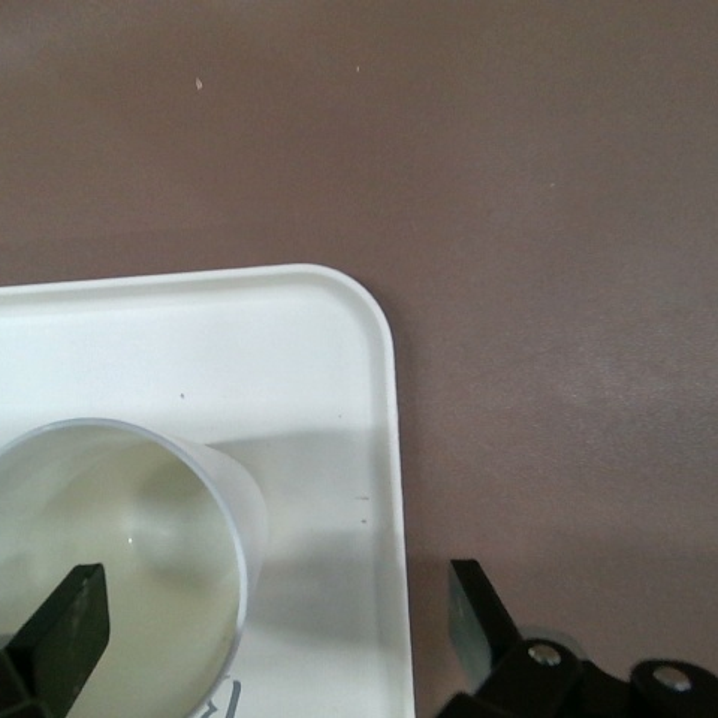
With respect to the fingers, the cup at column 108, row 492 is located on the left.
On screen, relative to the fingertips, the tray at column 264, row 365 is higher.
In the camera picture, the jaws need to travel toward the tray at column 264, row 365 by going up.
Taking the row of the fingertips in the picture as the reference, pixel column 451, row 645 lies below it.
